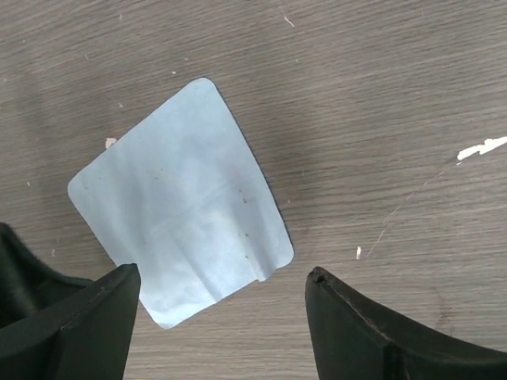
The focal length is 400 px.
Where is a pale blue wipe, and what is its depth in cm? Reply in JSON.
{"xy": [172, 199], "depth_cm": 27.9}
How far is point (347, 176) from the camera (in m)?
0.242
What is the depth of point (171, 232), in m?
0.286
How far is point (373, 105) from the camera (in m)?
0.228
